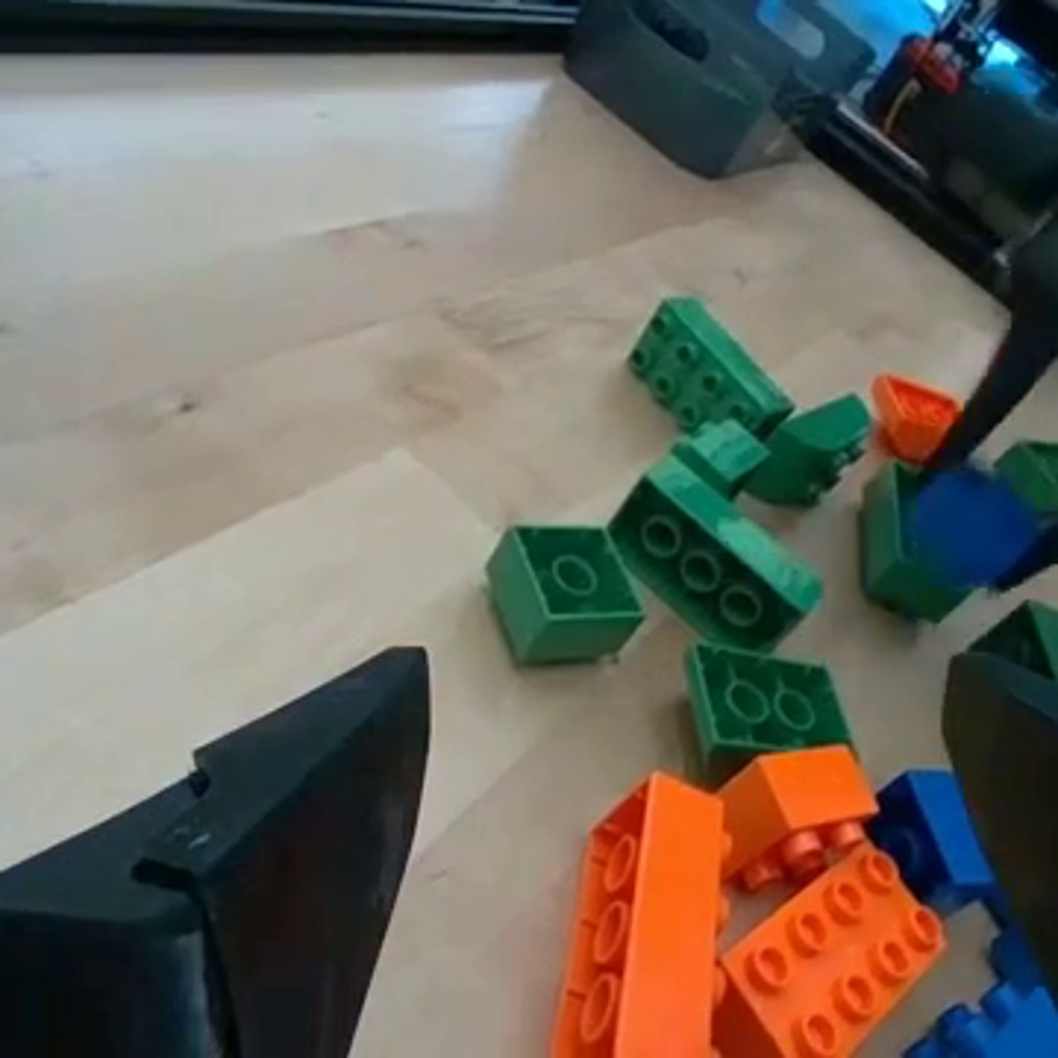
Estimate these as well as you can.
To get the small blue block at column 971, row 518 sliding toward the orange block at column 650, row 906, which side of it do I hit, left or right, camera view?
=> right
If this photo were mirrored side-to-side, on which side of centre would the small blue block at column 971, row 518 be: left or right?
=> left
